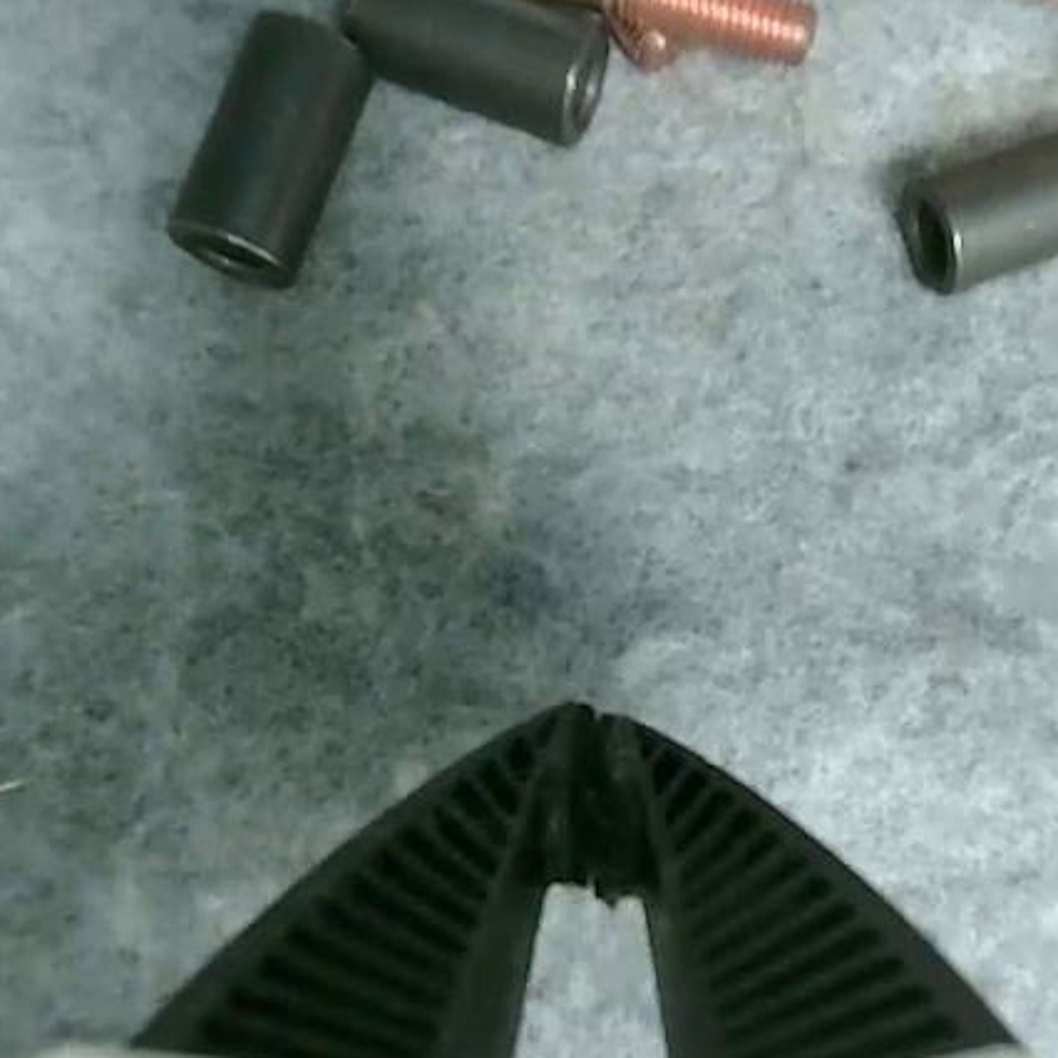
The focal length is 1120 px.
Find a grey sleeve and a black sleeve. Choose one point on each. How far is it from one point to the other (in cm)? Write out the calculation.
Grey sleeve: pixel (1031, 202), depth ≈ 15.7 cm
Black sleeve: pixel (269, 152), depth ≈ 15.2 cm
Difference across the image ≈ 10.5 cm
Depth difference = 15.7 - 15.2 = 0.5 cm
Straight-line distance = sqrt(difference across the image^2 + depth difference^2) = sqrt(10.5^2 + 0.5^2) = 10.5 cm
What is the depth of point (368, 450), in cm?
15.8
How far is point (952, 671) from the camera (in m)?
0.16
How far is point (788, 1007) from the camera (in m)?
0.09
